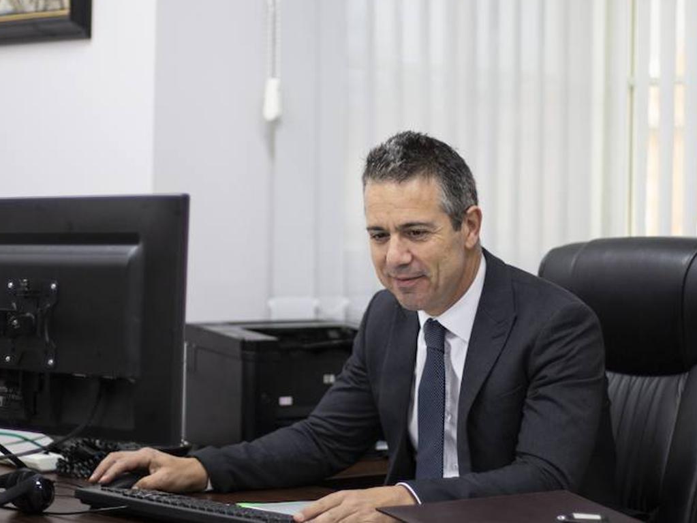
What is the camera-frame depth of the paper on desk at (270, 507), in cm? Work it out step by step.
Opposite edges: (237, 503), (313, 501)
True size parallel to the image plane ≈ 10.6 cm
Apparent size = √((313 - 237)² + (503 - 501)²) = 76 px
Focal length ≈ 1800 px
Depth = focal length × true size / apparent size = 1800 × 10.6 / 76 = 251.1 cm
